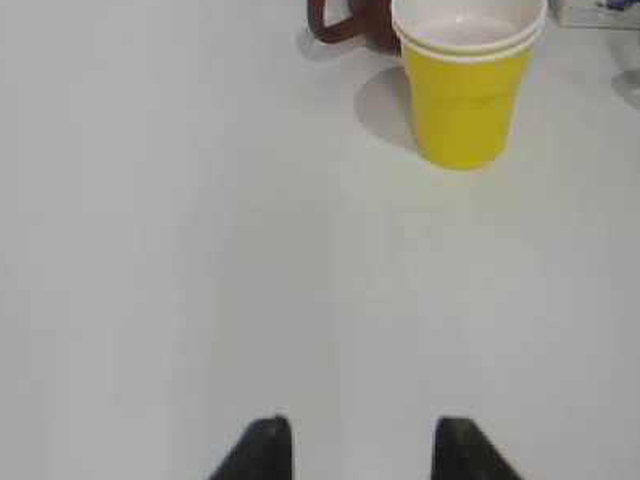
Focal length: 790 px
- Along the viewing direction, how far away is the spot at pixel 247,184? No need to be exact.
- Roughly 414mm.
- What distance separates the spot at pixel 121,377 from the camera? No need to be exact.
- Roughly 339mm.
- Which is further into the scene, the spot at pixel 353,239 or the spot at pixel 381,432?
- The spot at pixel 353,239.
